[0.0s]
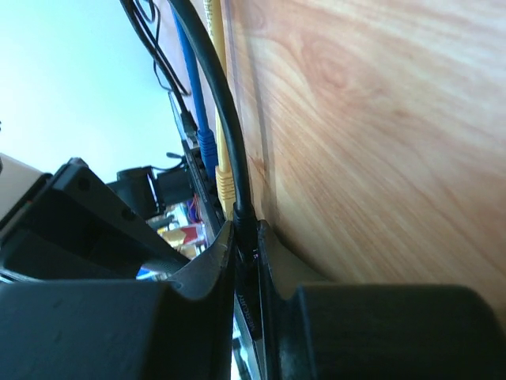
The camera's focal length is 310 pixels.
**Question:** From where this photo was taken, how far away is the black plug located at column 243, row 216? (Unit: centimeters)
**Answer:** 13.2

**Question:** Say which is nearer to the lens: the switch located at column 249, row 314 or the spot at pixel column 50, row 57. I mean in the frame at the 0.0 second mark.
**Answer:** switch located at column 249, row 314

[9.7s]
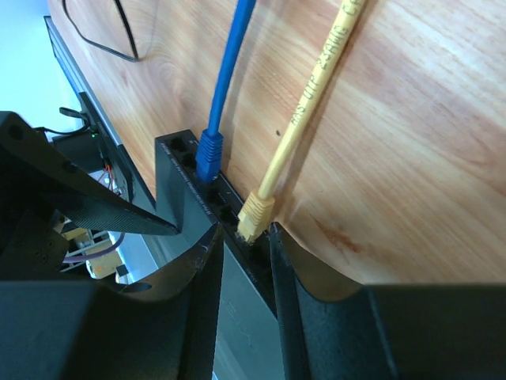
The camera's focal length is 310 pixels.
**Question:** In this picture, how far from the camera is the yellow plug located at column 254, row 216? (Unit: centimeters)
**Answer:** 14.4

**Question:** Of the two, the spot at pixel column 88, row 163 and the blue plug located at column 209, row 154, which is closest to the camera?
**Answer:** blue plug located at column 209, row 154

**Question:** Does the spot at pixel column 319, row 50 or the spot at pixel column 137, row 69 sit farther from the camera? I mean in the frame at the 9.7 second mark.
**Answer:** spot at pixel column 137, row 69

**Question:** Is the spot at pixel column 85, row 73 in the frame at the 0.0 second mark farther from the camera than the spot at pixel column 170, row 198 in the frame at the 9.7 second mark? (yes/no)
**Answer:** Yes.

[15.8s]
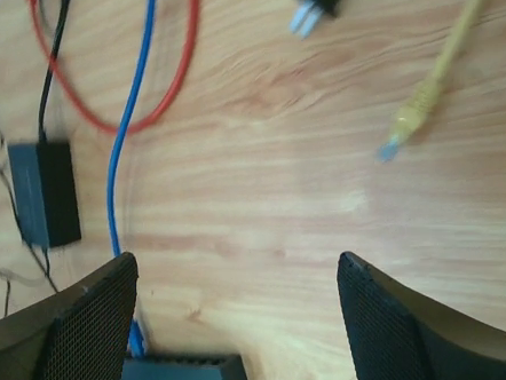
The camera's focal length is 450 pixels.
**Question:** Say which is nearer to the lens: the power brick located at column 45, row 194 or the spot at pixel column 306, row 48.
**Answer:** spot at pixel column 306, row 48

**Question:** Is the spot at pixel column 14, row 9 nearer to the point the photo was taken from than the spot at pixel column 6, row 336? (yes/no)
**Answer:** No.

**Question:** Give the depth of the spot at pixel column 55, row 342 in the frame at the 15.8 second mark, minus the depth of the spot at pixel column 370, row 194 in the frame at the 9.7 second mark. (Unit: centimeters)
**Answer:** -2.3

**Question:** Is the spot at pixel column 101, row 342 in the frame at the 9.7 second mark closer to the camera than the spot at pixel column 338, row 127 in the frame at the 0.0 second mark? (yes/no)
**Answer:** Yes.

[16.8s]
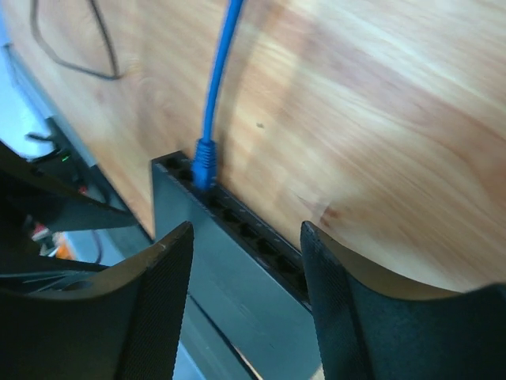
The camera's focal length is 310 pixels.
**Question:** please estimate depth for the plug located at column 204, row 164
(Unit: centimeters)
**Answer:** 17.9

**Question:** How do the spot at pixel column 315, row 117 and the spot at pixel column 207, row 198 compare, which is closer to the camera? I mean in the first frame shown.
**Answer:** spot at pixel column 315, row 117

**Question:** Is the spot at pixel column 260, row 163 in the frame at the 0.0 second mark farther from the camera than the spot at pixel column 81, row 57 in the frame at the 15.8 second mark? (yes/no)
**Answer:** No.

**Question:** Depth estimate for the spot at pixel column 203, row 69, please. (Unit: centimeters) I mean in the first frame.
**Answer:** 10.8

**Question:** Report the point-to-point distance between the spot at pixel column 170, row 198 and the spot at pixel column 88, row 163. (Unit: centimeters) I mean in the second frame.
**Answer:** 28.1

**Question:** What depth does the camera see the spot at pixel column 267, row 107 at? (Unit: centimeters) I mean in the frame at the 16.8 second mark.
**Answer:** 14.8

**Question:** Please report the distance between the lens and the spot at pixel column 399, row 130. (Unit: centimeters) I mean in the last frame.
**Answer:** 10.7

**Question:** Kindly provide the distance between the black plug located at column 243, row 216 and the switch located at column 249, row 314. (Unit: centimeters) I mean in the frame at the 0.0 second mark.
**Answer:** 4.5

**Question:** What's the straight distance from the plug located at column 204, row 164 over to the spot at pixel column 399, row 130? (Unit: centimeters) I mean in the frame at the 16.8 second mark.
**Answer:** 10.7

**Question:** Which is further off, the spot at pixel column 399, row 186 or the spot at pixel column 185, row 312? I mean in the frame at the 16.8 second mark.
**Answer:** spot at pixel column 185, row 312

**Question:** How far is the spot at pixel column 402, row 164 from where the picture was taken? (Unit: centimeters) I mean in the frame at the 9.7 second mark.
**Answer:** 9.2

